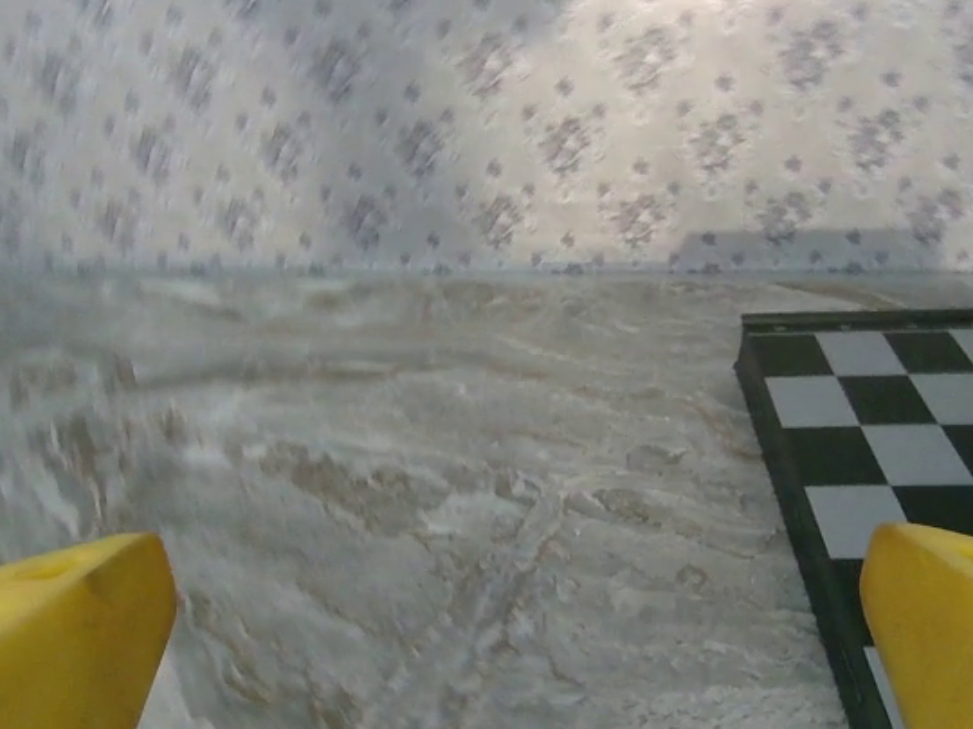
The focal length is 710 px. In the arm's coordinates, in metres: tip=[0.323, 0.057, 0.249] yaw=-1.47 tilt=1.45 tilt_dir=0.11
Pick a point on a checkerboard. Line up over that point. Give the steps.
Checkerboard: pixel (916, 423)
Where the gripper would land: below the picture
Offset right in the picture: about 0.194 m
Offset up in the picture: about 0.214 m
Picture right, in the arm's axes = (cos(yaw), sin(yaw)) = (cos(-1.47), sin(-1.47)) = (0.101, -0.995)
Picture up, in the arm's axes = (-sin(yaw), cos(yaw)) = (0.995, 0.101)
Move = offset right * picture right + offset up * picture up = 0.194 * (0.101, -0.995) + 0.214 * (0.995, 0.101) = (0.233, -0.171) m
New position = tip + move = (0.323, 0.057) + (0.233, -0.171) = (0.556, -0.114) m
Length of the move = sqrt(0.233^2 + (-0.171)^2) = 0.289 m
Lined up before the move (within 0.02 m)? 0.289 >= 0.02, so no
